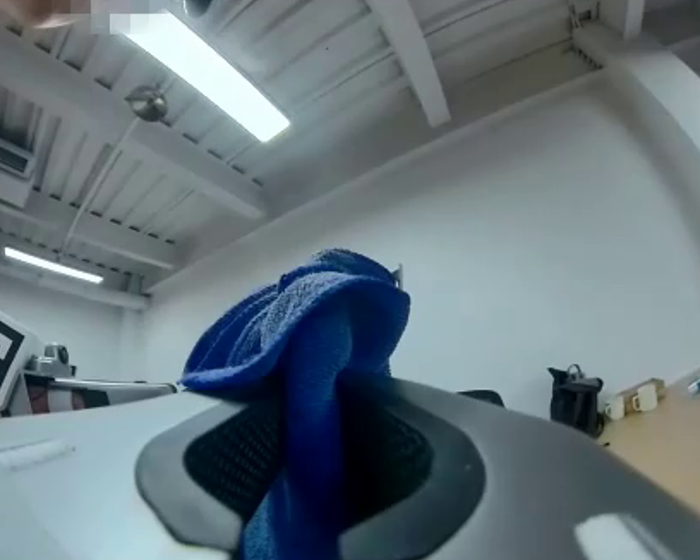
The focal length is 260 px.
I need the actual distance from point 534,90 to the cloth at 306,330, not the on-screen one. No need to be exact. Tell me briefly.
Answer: About 206 cm apart.
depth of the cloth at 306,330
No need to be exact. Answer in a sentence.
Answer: I'd estimate 9 cm.
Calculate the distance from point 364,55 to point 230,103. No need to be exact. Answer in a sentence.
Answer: I get 89 cm.
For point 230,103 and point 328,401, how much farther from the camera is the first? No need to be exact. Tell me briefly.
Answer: About 78 cm further away.
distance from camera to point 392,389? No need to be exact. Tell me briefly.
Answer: Depth: 9 cm.
